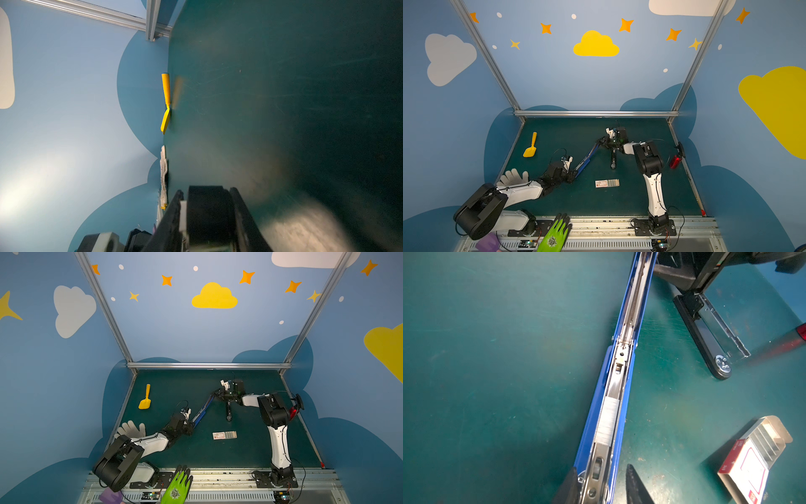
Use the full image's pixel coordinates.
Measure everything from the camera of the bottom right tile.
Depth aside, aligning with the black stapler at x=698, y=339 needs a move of 15 cm to the right and 5 cm up.
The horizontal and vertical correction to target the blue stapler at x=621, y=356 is 2 cm to the right and 6 cm up.
